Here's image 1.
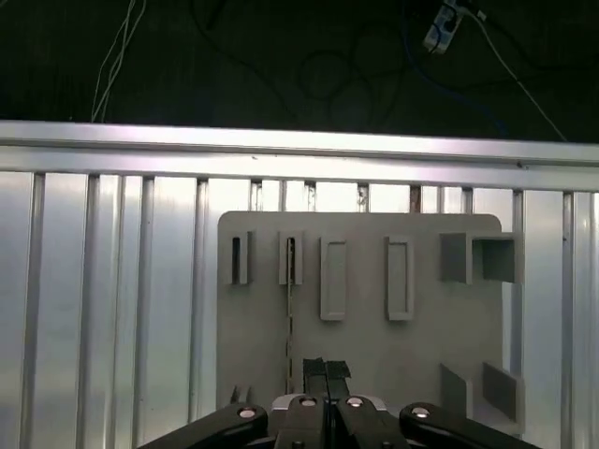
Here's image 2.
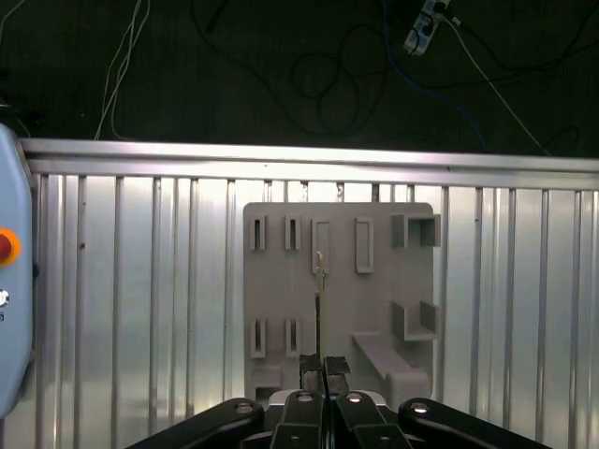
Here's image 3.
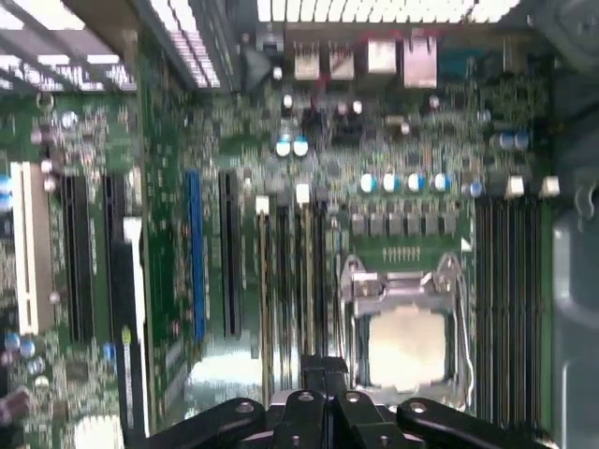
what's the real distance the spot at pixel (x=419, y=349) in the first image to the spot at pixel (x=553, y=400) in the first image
Approximately 113 mm.
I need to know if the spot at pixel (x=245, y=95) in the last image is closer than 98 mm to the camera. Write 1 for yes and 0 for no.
0
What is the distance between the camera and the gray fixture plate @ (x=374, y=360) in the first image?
Approximately 265 mm.
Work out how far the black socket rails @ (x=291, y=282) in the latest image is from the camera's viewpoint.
Approximately 206 mm.
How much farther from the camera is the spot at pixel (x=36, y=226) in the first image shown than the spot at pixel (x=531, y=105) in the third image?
57 mm.
